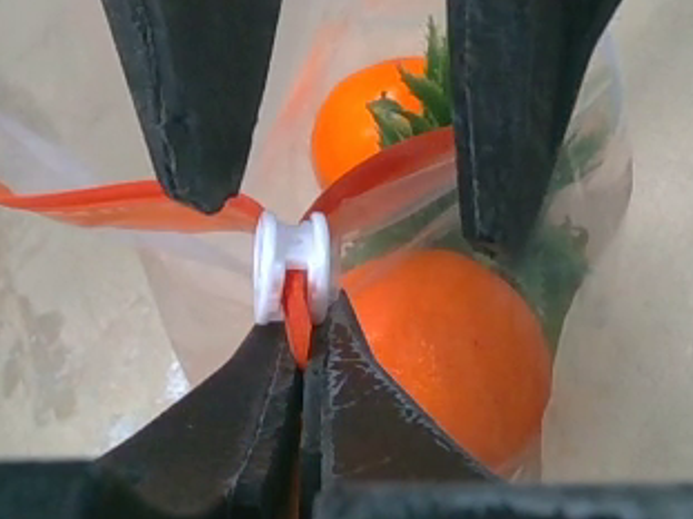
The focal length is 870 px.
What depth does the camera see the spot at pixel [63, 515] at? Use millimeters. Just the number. 34
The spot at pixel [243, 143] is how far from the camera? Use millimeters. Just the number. 119
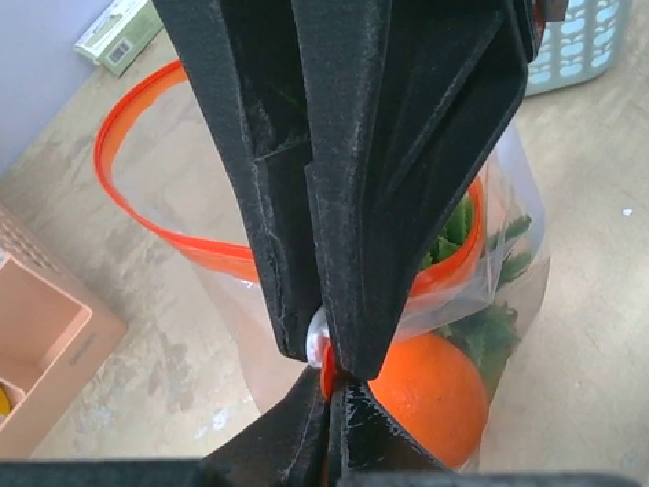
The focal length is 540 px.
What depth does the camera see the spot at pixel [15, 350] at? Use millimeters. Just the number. 474
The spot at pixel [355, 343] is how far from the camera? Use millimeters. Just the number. 104
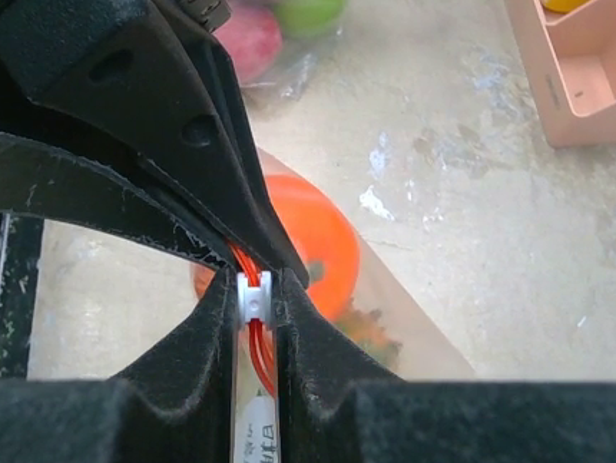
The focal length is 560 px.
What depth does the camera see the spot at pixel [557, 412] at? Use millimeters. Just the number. 35
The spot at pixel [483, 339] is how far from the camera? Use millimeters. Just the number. 385
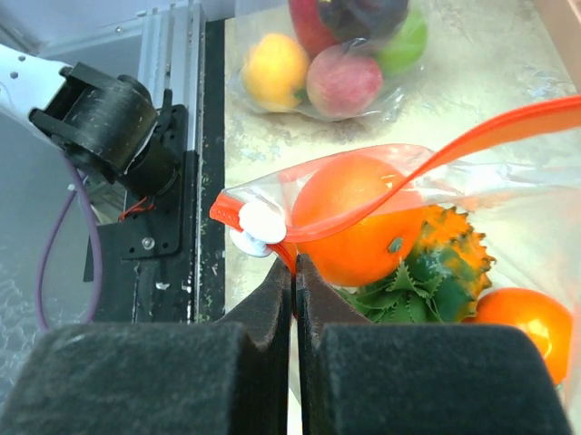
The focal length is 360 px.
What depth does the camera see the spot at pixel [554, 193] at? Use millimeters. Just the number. 333
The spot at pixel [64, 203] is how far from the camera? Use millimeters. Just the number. 433
